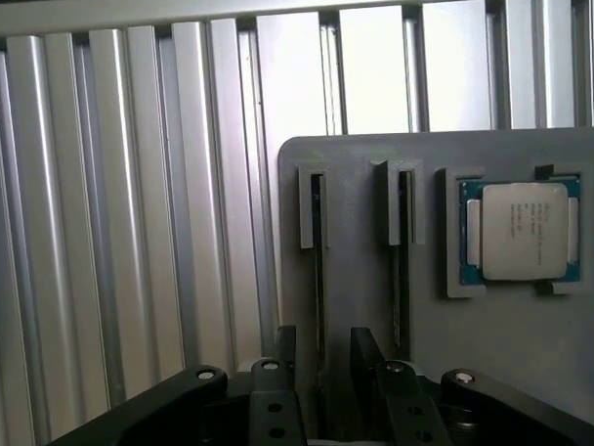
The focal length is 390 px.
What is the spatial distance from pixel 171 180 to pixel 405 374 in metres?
0.142

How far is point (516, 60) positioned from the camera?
0.188 m

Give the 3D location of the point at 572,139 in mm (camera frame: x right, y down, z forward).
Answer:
(130, -39, 182)

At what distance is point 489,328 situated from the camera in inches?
7.18

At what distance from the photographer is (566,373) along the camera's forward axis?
0.602ft

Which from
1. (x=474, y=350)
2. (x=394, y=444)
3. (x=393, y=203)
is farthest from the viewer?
(x=474, y=350)

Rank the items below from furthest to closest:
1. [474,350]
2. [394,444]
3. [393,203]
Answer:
[474,350] → [393,203] → [394,444]

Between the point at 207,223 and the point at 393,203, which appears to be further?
the point at 207,223

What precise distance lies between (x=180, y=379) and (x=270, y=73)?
145mm

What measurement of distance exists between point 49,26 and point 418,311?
0.227 metres

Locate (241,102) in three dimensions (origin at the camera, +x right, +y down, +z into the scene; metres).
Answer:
(-0.027, -0.059, 0.190)

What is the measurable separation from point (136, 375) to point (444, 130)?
0.196 metres

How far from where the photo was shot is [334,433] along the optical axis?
0.599 feet

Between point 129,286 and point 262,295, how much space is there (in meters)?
0.067

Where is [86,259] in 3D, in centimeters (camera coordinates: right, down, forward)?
(-10.6, 1.9, 19.1)

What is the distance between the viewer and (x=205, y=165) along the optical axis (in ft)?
0.623

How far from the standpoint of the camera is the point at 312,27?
0.615ft

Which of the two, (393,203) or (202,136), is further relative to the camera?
(202,136)

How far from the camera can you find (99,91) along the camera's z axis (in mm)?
189

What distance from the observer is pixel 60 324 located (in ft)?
0.627

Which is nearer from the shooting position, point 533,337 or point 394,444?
point 394,444

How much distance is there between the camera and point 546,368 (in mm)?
183

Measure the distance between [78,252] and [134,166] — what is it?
2.05 inches
